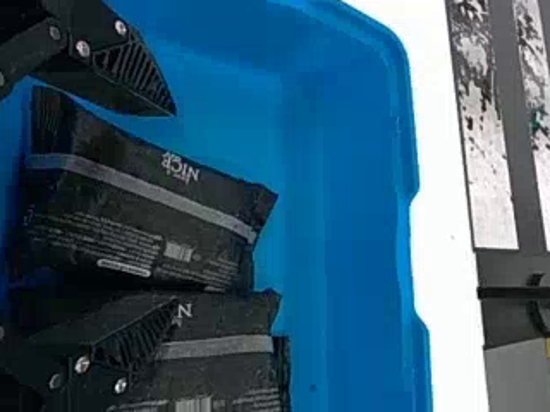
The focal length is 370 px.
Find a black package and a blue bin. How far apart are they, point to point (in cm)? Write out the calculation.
Black package: at (138, 212), depth ≈ 18.3 cm
Blue bin: at (286, 72), depth ≈ 28.5 cm
Gap in the image plane ≈ 12.4 cm
Depth gap = 28.5 - 18.3 = 10.2 cm
Total distance = √(gap in the image plane² + depth gap²) = √(12.4² + 10.2²) = 16.1 cm
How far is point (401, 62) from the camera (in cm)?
26.7
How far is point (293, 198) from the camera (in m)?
0.28
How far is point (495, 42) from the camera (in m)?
2.23
